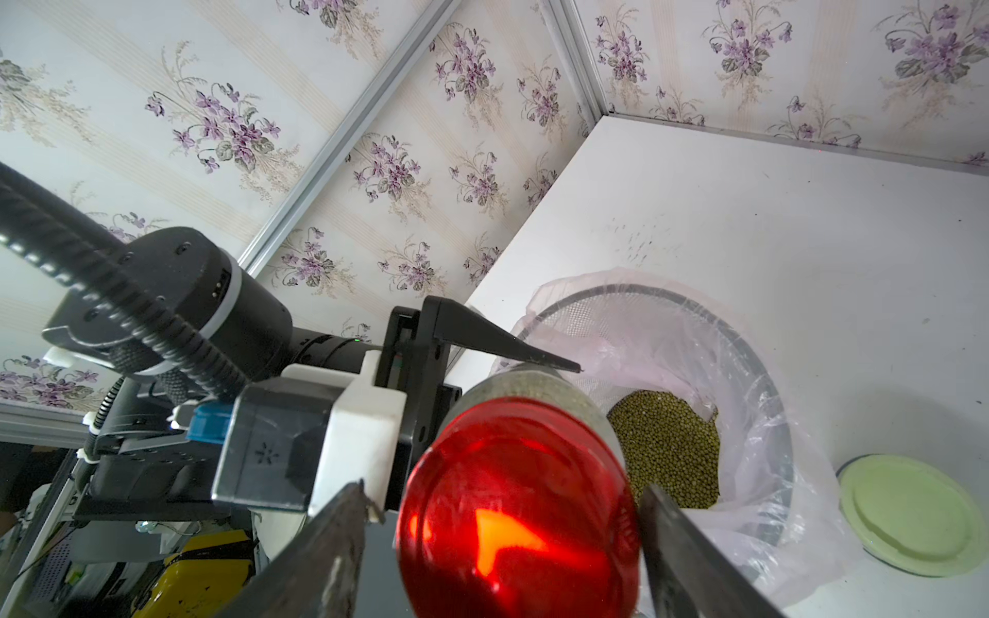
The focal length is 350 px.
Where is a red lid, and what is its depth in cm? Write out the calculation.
Pixel: (519, 533)
Endpoints: (401, 507), (634, 507)
Size in pixels = 634 - 401 = 233 px
Physical size ≈ 5.9 cm
Distance = focal length * physical size / size in pixels = 350 * 5.9 / 233 = 8.9 cm
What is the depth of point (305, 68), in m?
0.503
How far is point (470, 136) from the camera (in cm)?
70.0
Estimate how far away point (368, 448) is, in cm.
9.9
